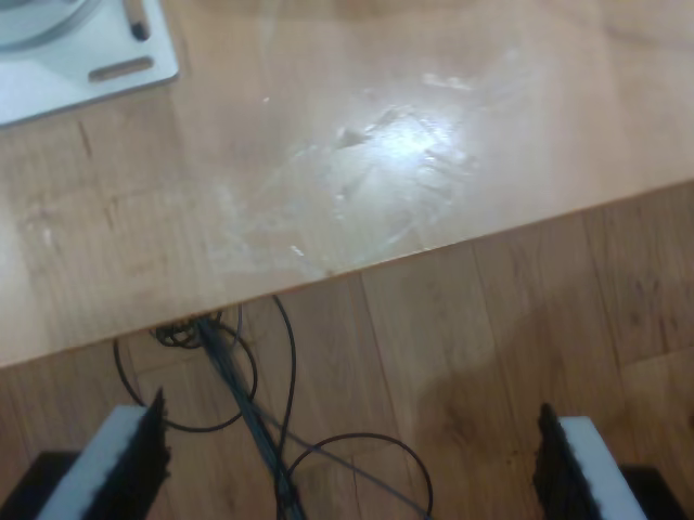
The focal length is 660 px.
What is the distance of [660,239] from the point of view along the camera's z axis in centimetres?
113.6

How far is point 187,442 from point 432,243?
87.3cm

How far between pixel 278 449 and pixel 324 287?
279 millimetres

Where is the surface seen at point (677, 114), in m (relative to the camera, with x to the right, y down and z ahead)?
(0.162, -0.072, 0.334)

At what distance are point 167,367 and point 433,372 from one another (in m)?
0.439

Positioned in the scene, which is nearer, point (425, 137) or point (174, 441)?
point (425, 137)

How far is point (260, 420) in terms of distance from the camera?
3.593ft

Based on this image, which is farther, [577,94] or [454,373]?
[454,373]

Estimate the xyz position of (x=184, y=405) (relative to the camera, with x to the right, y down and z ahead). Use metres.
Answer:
(-0.278, 0.243, 1.084)

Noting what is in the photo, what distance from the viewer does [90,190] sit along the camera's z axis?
0.320 m

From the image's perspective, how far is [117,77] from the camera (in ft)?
1.022

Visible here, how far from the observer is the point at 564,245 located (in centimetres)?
112.4

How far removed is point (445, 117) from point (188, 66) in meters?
0.127

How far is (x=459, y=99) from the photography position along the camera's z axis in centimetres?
32.8

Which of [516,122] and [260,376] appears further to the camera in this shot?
[260,376]

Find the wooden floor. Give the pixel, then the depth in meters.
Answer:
(487, 358), 1.127 meters

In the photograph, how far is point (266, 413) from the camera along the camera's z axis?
1.099 metres

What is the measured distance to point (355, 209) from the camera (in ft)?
1.093
